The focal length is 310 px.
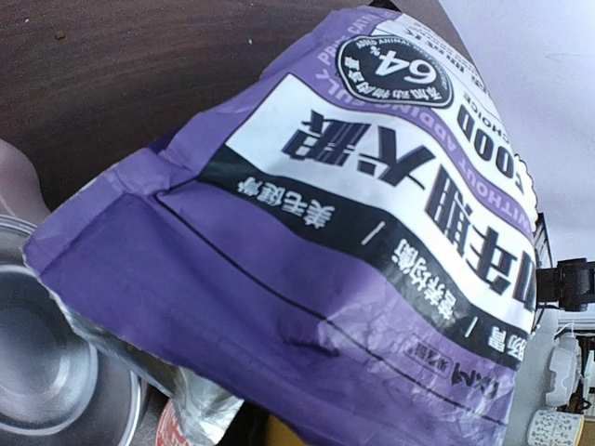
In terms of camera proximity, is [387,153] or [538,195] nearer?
[387,153]

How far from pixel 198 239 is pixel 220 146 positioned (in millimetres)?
36

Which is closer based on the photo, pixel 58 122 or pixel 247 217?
pixel 247 217

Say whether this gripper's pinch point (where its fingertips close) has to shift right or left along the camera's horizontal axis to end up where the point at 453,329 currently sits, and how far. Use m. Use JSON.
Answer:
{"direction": "right", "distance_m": 0.046}

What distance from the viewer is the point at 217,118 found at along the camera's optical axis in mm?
105

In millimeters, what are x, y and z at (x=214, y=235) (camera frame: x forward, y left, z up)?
(86, 26, -1)

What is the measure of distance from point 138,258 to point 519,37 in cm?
74.9

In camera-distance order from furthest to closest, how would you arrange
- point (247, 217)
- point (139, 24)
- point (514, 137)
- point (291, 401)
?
point (514, 137) > point (139, 24) > point (247, 217) > point (291, 401)

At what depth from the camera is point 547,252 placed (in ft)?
1.936

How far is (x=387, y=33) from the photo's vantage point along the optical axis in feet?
0.475

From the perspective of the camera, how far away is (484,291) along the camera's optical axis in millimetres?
100

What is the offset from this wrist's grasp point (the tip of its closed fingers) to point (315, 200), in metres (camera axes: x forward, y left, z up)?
(0.001, -0.002, 0.063)

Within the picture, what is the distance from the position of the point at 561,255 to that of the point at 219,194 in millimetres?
822

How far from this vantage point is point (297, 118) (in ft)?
0.369

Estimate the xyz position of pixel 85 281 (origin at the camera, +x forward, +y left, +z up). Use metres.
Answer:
(0.070, 0.060, -0.013)

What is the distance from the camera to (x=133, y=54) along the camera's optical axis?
18.9cm

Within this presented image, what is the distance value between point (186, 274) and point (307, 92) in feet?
0.278

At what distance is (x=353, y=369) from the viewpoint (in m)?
0.075

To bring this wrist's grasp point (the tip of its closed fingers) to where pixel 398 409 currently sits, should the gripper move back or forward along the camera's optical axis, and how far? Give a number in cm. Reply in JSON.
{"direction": "back", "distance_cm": 2.2}

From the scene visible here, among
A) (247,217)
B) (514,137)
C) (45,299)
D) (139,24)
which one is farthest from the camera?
(514,137)

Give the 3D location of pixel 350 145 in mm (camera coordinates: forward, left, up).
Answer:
(105, -16, 30)

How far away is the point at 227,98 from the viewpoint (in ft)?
0.744

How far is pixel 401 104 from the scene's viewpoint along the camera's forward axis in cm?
11.8

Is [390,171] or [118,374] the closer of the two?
[390,171]

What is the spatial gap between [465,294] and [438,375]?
0.031 m

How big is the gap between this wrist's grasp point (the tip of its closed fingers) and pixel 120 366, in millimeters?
97
